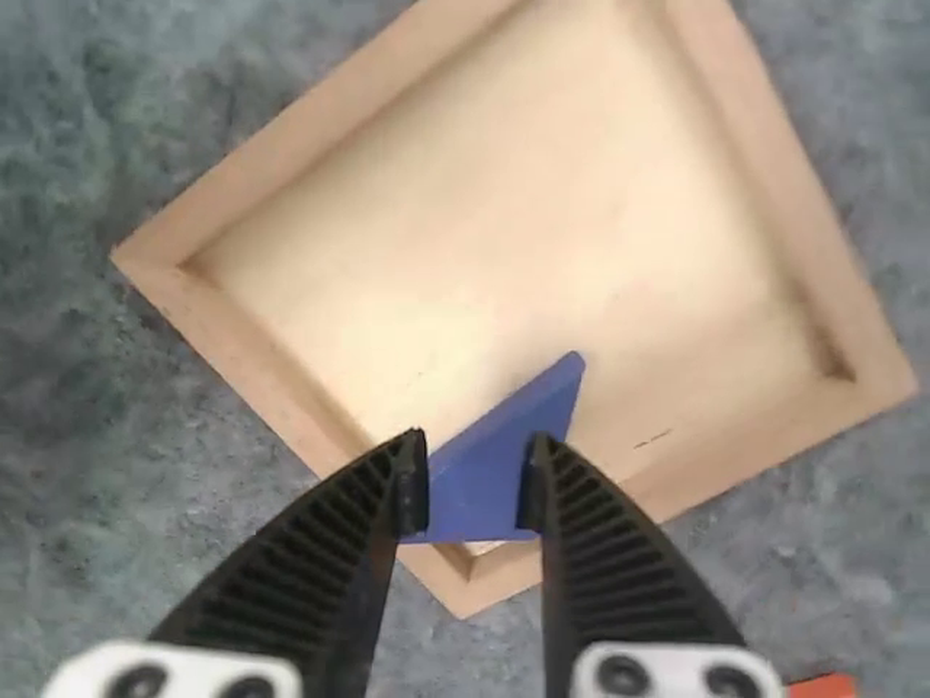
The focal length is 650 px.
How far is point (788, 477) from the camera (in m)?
0.165
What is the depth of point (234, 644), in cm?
7.7
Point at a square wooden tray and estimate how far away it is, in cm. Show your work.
Pixel: (552, 218)
Edges: (252, 407), (794, 134)
Apparent span = sqrt((794 - 252)**2 + (407 - 134)**2) = 607 px
True span ~ 12.8 cm
Distance = focal length * true span / apparent span = 650 * 12.8 / 607 = 13.7 cm
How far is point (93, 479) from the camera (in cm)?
16.3
